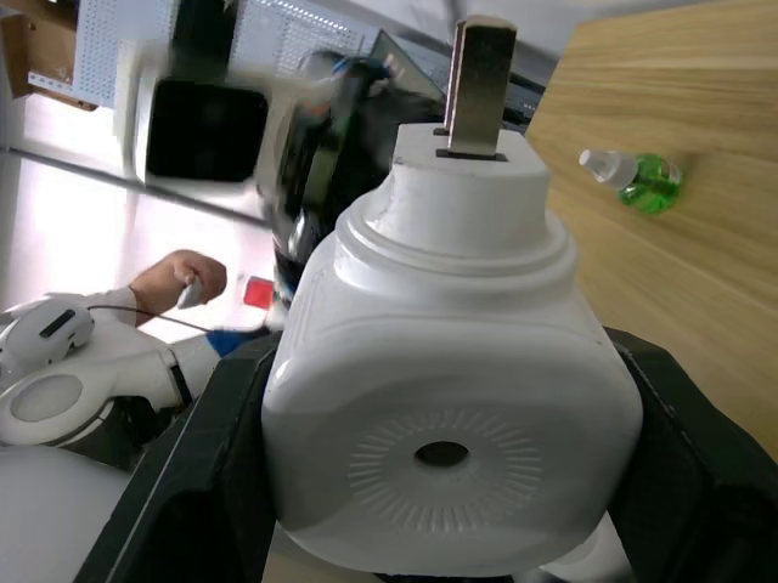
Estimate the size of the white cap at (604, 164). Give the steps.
Real span ≈ 4.6 cm
Edge pixels: (581, 154), (633, 177)
Apparent span = √((633 − 581)² + (177 − 154)²) = 57 px
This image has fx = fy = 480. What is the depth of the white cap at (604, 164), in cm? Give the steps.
Depth = focal length × real span ÷ apparent span = 480 × 4.6 ÷ 57 = 38.7 cm
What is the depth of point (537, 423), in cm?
6.8
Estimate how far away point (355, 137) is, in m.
0.168
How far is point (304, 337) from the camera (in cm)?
6.7
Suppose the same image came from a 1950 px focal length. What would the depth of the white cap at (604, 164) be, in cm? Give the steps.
Depth = focal length × real span ÷ apparent span = 1950 × 4.6 ÷ 57 = 157.4 cm
